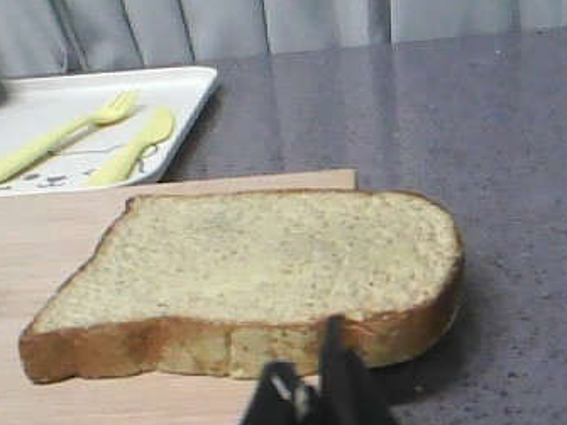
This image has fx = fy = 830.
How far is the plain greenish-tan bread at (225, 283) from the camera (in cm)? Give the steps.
Actual span ≈ 14.1 cm
Edges: (60, 288), (461, 278)
Apparent span = √((461 − 60)² + (288 − 278)²) = 401 px
Depth = focal length × actual span ÷ apparent span = 830 × 14.1 ÷ 401 = 29.2 cm
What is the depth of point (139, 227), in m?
0.341
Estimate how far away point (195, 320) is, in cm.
26.6
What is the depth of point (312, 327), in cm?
25.7
